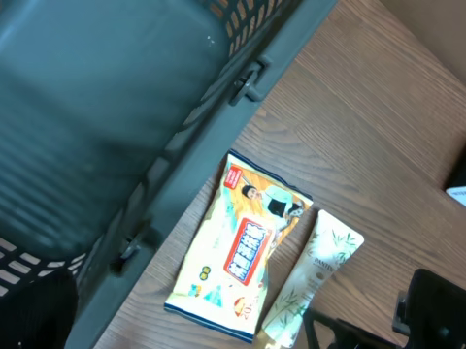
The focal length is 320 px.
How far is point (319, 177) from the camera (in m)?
0.470
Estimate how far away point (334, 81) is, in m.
0.472
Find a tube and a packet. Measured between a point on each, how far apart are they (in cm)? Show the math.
Tube: at (335, 241), depth: about 43.8 cm
Packet: at (257, 207), depth: about 40.0 cm
Difference across the image: about 12.2 cm
Depth difference = 43.8 - 40.0 = 3.8 cm
Distance = sqrt(difference across the image^2 + depth difference^2) = sqrt(12.2^2 + 3.8^2) = 12.8 cm
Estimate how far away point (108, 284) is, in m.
0.148
